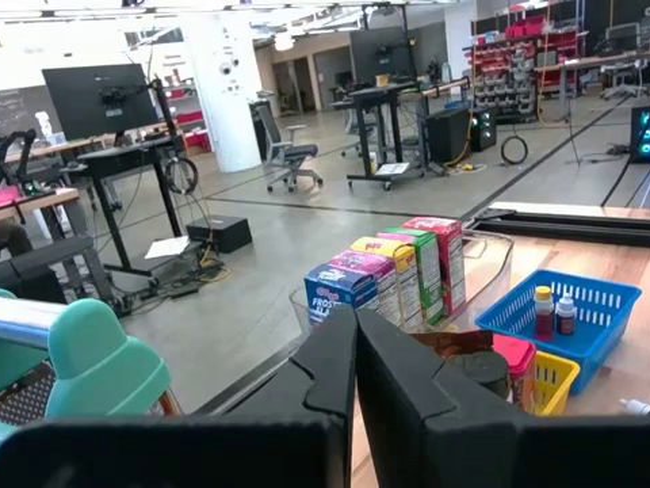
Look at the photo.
Tell me which of the surface at (333, 122) and the surface at (92, 323) sits nearer to the lens. Use a full sentence. Measured from the camera, the closer of the surface at (333, 122) and the surface at (92, 323) is the surface at (92, 323).
If I'm looking through this camera, how far away is the surface at (243, 134)? I need it in metres. Use a full sentence. The camera is separated from the surface at (243, 134) by 4.5 metres.
At what distance from the camera does the surface at (599, 201) appear? I need it in metres. Use a full sentence. The scene depth at the surface at (599, 201) is 2.6 metres.
Can you tell how far the surface at (255, 304) is from the camera? I need it in metres. Use a full sentence. The range from the camera to the surface at (255, 304) is 2.2 metres.
What's the camera's distance to the surface at (72, 98)? I need it in metres. Use a full sentence. Along the camera's viewing axis, the surface at (72, 98) is 1.4 metres out.
If I'm looking through this camera, how far away is the surface at (211, 277)? I need it in metres. Use a full sentence. Seen from the camera, the surface at (211, 277) lies at a depth of 2.7 metres.
